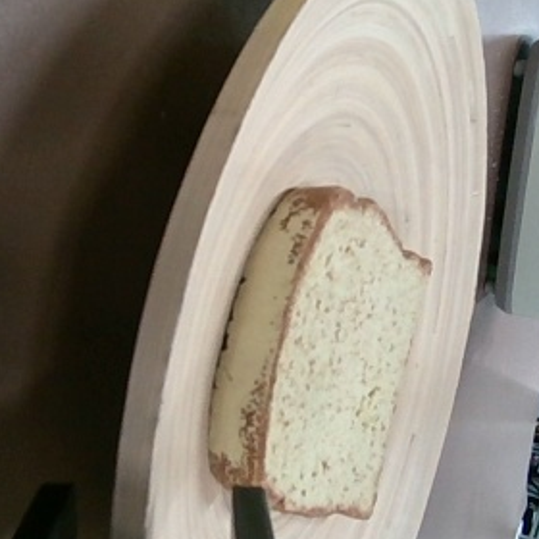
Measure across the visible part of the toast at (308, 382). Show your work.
Physical size ≈ 10.2 cm
Endpoints: (277, 509), (354, 195)
Size in pixels = √((354 − 277)² + (509 − 195)²) = 323 px
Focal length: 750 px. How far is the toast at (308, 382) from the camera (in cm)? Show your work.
Distance from the camera = focal length × physical size / size in pixels = 750 × 10.2 / 323 = 23.7 cm
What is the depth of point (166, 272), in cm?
14.1
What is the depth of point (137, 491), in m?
0.140
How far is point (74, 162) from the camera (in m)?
0.178
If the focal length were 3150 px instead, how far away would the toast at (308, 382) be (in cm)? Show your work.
Distance from the camera = focal length × physical size / size in pixels = 3150 × 10.2 / 323 = 99.5 cm
